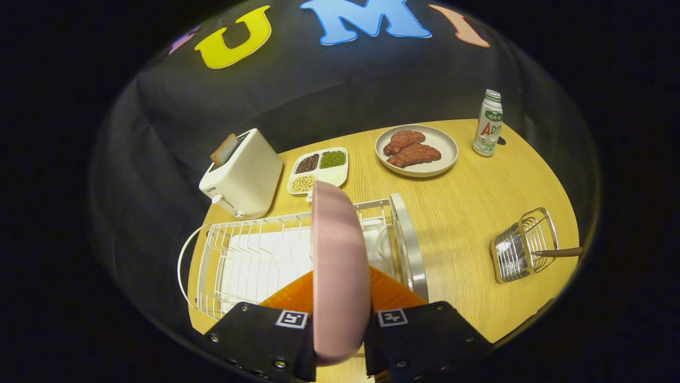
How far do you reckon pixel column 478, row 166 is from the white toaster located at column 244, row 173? Around 53.0 cm
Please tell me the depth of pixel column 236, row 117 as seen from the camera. Around 47.7 cm
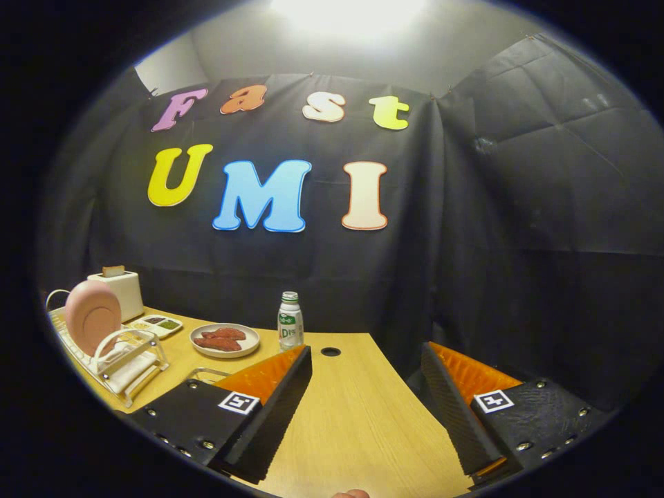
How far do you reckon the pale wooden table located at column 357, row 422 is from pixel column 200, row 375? Around 33.2 cm
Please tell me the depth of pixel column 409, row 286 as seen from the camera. Around 80.3 cm
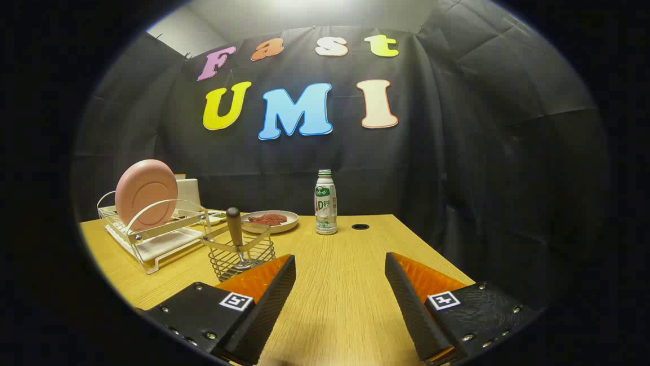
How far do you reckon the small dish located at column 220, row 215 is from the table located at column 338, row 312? Around 64.2 cm
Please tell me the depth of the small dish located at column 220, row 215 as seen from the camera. Around 63.7 cm
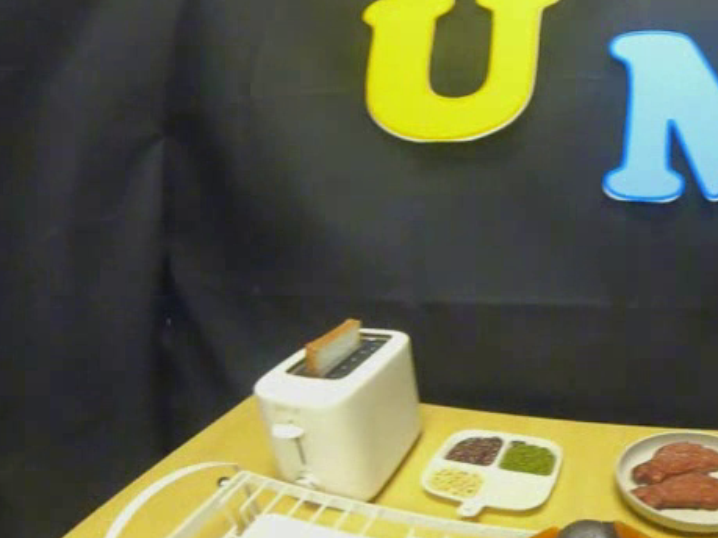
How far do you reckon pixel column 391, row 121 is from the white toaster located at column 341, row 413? Around 53.7 cm
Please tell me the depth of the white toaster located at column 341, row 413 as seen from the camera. Around 51.2 cm
